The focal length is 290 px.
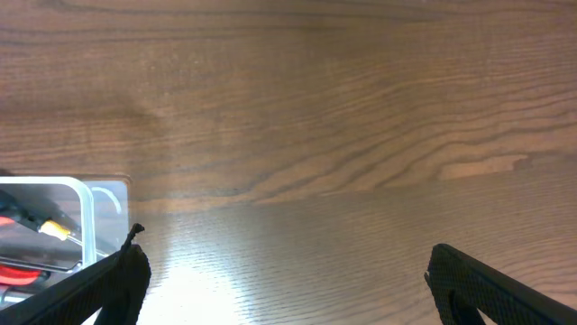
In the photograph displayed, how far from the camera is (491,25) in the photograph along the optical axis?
0.356 m

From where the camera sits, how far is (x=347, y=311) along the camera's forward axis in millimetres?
346

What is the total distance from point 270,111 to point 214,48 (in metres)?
0.094

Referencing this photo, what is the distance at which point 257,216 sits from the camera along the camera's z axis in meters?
0.334

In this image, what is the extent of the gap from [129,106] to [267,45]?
168mm

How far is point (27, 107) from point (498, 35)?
21.64 inches

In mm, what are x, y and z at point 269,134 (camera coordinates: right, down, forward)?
(-19, -30, 334)

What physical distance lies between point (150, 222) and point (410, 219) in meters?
0.302

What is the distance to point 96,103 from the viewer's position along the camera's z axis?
0.316 metres

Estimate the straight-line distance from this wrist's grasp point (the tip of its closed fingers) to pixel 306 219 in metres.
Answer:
0.248

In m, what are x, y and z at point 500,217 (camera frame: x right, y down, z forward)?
(0.269, 0.070, 0.362)

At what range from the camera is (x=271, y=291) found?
1.107 ft

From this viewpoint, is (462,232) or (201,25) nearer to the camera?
(201,25)

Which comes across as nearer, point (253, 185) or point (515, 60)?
point (253, 185)

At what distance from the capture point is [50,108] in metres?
0.312

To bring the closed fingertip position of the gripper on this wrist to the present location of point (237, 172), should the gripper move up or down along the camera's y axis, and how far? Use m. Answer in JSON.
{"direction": "up", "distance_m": 0.022}

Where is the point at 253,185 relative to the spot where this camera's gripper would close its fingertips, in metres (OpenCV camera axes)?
(-0.036, -0.007, 0.238)

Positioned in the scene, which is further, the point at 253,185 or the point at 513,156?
the point at 513,156

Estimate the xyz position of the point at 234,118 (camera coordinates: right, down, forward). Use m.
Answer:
(-0.058, -0.048, 0.330)

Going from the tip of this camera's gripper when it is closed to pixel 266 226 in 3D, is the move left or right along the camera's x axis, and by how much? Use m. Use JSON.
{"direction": "left", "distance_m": 0.022}

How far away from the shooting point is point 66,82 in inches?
12.33

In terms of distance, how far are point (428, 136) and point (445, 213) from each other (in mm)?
96

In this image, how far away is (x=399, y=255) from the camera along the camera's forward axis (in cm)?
35.1

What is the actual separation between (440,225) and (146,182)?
349mm

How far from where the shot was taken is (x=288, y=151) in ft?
1.103
